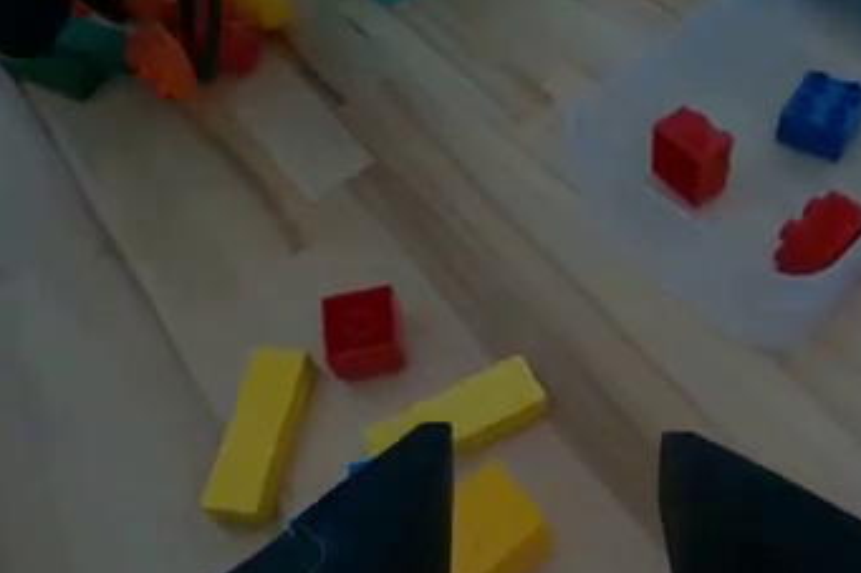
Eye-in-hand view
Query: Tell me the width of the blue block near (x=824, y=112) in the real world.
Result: The breadth of the blue block near (x=824, y=112) is about 3.3 cm.
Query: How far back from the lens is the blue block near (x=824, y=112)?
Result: The z-distance from the camera to the blue block near (x=824, y=112) is 38.2 cm.
